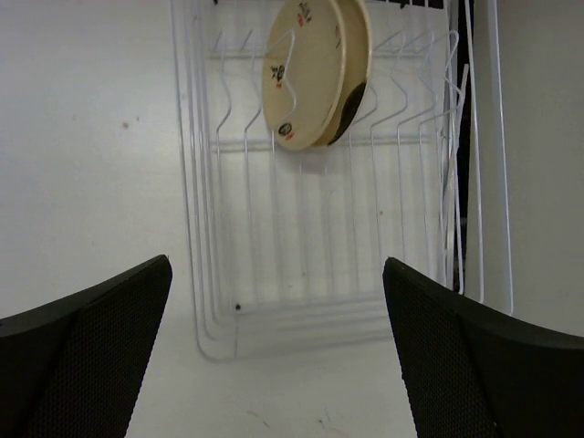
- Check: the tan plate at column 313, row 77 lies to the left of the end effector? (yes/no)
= no
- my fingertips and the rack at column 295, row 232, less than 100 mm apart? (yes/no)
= no
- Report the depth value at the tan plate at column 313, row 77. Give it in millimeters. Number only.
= 335
